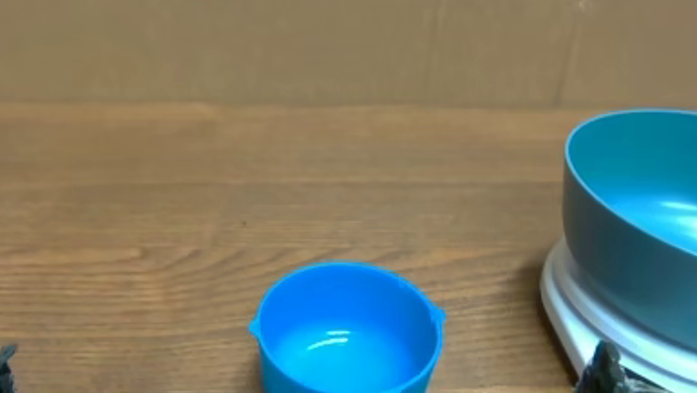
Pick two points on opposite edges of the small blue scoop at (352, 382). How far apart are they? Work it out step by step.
Actual size ≈ 7.0 cm
Endpoints: (263, 377), (424, 387)
Apparent size = √((424 − 263)² + (387 − 377)²) = 161 px
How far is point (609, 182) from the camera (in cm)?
36.4
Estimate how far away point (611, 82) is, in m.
0.626
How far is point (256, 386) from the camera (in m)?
0.300
